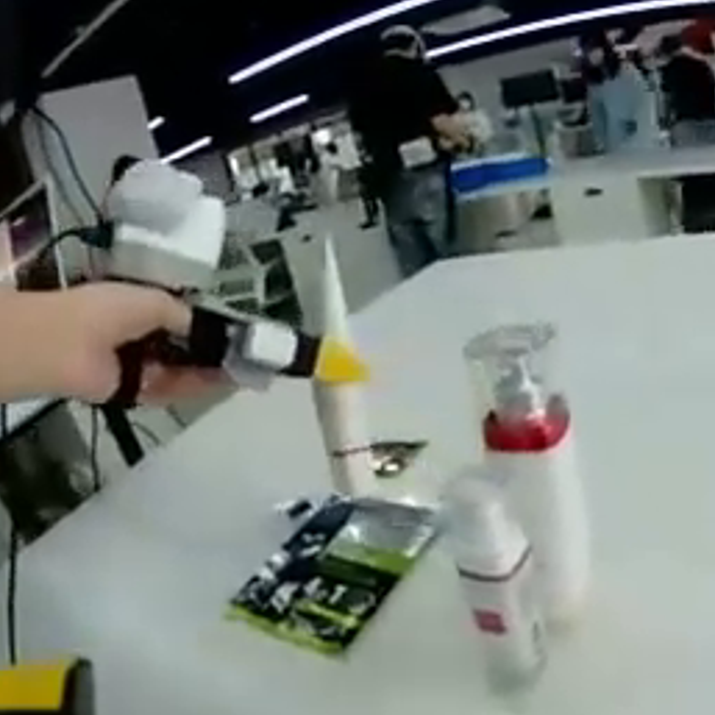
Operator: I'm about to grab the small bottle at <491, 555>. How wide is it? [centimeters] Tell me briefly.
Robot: It's about 3.2 cm across.
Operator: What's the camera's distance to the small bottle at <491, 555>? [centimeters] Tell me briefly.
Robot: Close to 24.0 cm.
